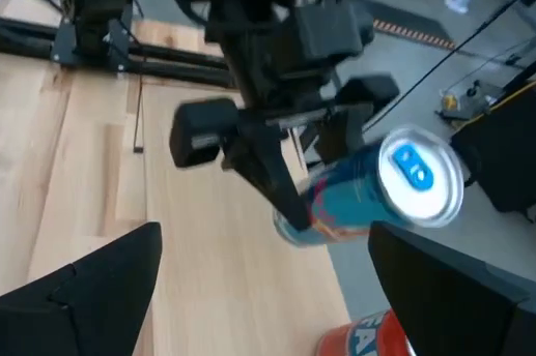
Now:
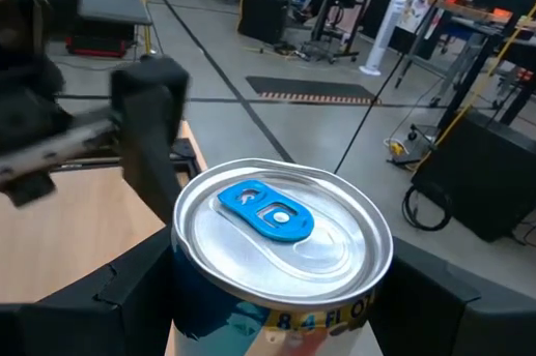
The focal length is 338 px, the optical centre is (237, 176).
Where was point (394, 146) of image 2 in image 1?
[448, 98]
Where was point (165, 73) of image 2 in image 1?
moved
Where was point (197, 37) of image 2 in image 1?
out of view
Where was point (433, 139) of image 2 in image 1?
[492, 101]
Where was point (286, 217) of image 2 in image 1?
moved
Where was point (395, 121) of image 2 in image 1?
[461, 72]
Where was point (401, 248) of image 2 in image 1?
on the gripper
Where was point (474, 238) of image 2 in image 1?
[488, 205]
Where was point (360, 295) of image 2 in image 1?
moved
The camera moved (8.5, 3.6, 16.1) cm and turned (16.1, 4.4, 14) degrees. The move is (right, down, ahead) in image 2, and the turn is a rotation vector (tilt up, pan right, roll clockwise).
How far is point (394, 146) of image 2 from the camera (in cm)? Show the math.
In image 1: (448, 98)
Lens distortion: small
Corrected for the turn = (448, 98) rotated by (-16.1, -4.4, -14) degrees = (394, 153)
Shift in y = 153 - 146 = 7 px, too small to triangulate
Depth by eye: about 263.1 cm
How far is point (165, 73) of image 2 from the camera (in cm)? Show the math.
In image 1: it moved, so can't triangulate
Depth by eye: about 18.5 cm
